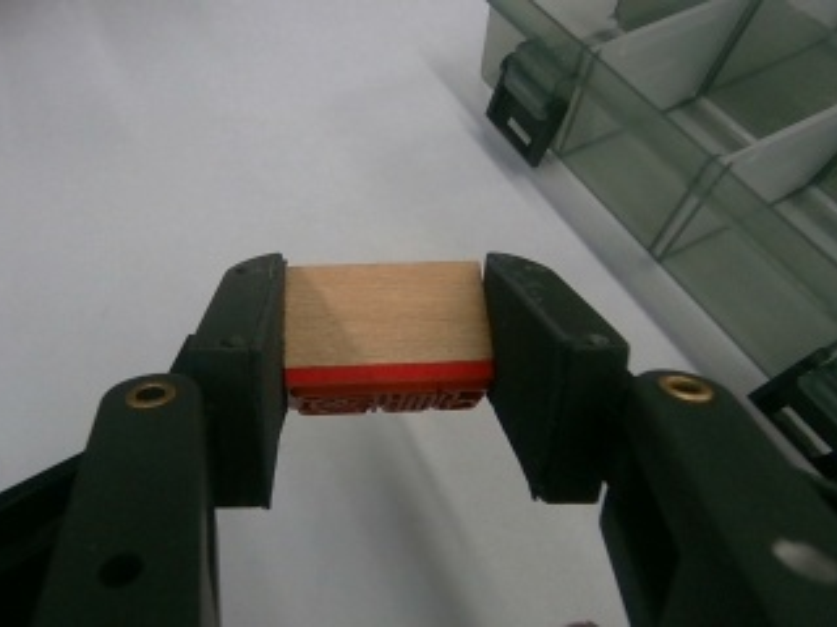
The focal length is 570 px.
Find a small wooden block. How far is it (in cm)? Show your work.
Location: (385, 320)
Edge pixels: (386, 266), (390, 412)
Apparent size = sqrt((390 - 386)**2 + (412 - 266)**2) = 146 px
True size ~ 2.6 cm
Distance from the camera = focal length * true size / apparent size = 570 * 2.6 / 146 = 10.2 cm
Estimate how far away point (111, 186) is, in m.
0.197
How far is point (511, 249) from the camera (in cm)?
17.5
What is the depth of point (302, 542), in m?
0.138
